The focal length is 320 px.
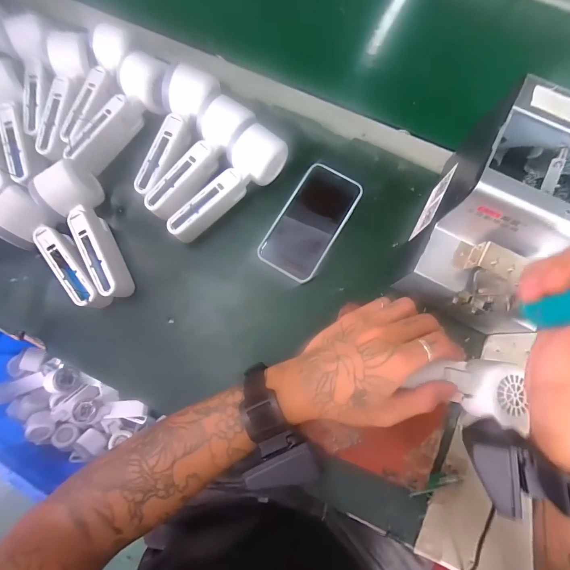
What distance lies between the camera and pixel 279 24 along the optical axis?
1183 millimetres

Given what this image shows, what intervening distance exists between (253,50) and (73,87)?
1090mm

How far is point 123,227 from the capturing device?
0.395m

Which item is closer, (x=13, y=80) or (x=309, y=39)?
(x=13, y=80)

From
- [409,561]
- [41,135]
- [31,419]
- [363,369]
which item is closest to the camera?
[363,369]

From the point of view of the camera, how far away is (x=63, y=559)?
9.16 inches

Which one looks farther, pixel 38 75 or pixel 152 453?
pixel 38 75

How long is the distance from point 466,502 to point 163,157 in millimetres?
494

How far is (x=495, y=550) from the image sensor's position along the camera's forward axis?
313 millimetres

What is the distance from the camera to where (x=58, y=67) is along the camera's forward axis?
1.261 feet

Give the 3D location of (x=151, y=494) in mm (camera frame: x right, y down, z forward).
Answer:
(-111, 174, 264)

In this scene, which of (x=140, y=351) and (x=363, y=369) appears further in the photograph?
(x=140, y=351)

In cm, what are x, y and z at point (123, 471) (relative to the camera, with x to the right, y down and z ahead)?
(-13.8, 15.9, 27.0)

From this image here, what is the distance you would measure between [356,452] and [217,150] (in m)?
0.360

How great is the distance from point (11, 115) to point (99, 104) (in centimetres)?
9.7

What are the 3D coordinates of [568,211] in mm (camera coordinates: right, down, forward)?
(213, -55, 239)

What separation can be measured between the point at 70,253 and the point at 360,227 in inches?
13.03

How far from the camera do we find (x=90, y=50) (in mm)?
383

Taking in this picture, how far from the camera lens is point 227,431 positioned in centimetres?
27.4

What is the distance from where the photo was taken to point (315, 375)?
279mm

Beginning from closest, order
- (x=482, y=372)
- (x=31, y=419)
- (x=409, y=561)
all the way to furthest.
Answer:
(x=482, y=372) → (x=409, y=561) → (x=31, y=419)

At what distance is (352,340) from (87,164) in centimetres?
35.7

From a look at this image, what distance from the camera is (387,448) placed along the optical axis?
12.10 inches
